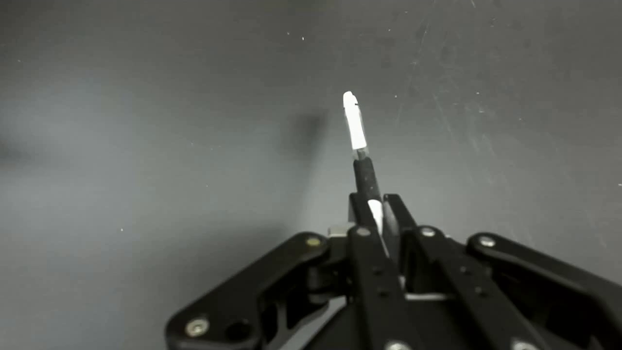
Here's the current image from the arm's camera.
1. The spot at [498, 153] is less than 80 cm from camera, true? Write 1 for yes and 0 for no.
1
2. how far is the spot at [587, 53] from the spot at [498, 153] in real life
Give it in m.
About 0.186 m, straight-line.
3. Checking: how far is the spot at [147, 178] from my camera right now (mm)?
It's 252 mm away.
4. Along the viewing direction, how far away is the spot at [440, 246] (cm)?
Approximately 11.8 cm.
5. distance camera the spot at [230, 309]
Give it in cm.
It's about 8.9 cm away.
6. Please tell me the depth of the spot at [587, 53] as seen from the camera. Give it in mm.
About 400 mm from the camera.
